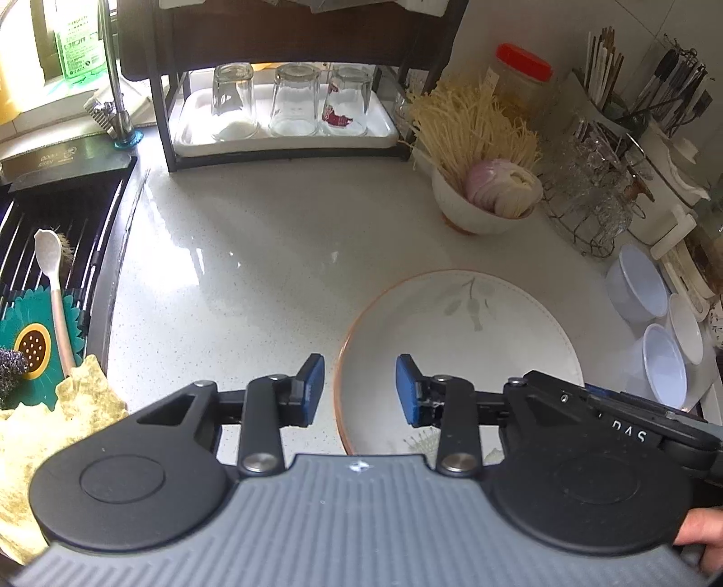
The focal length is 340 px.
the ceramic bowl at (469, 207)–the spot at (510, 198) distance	40 millimetres
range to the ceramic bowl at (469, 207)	291 millimetres
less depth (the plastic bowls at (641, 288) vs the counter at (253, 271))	the counter
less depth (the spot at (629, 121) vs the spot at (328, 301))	the spot at (328, 301)
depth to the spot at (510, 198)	282 millimetres
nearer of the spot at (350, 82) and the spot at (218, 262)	the spot at (218, 262)
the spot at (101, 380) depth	195 millimetres
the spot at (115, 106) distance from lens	291 millimetres
